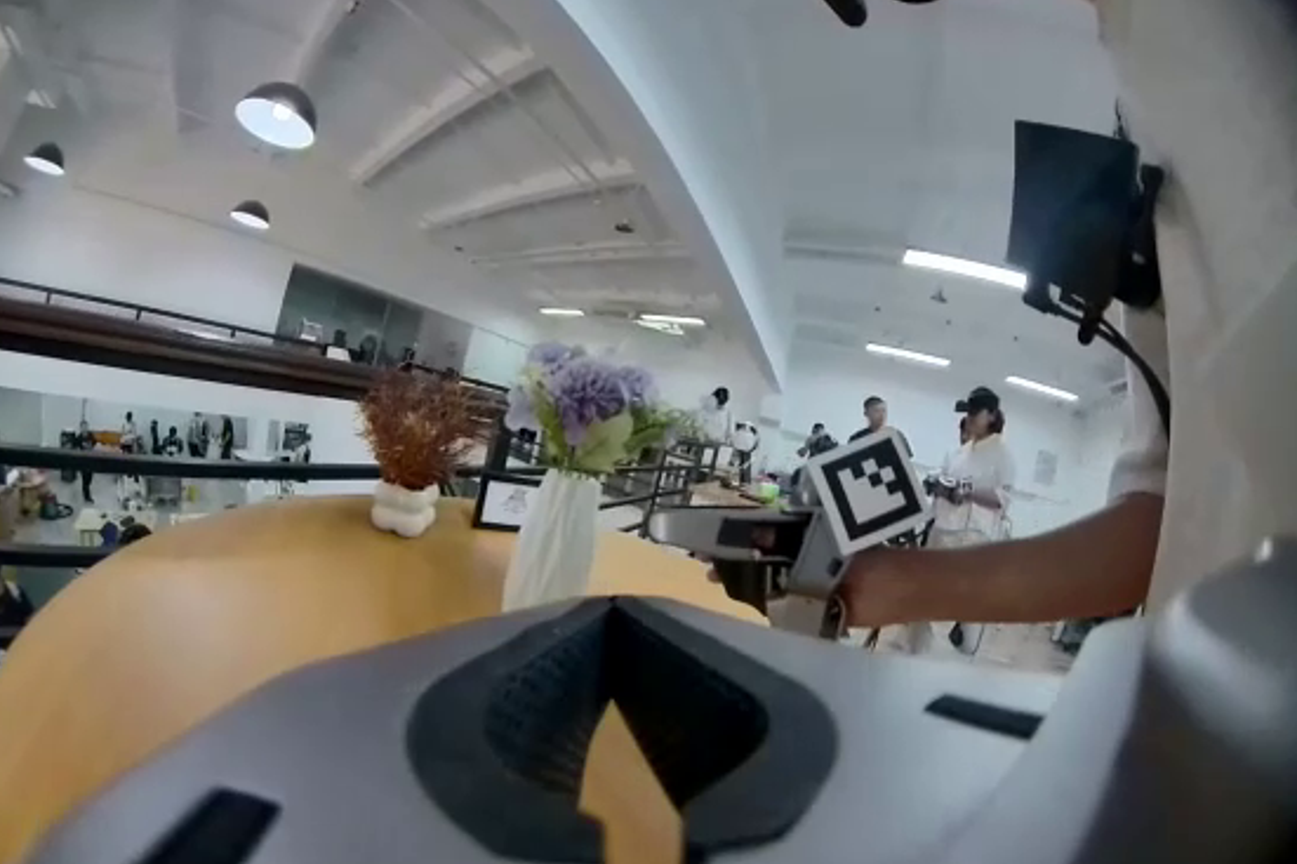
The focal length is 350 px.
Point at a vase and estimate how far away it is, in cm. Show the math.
Position in the image: (551, 542)
Opposite edges: (518, 536), (593, 554)
Apparent size = sqrt((593 - 518)^2 + (554 - 536)^2) = 77 px
True size ≈ 6.4 cm
Depth = focal length * true size / apparent size = 350 * 6.4 / 77 = 29.1 cm
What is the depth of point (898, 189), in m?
2.088
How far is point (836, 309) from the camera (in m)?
4.087
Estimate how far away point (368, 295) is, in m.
4.602
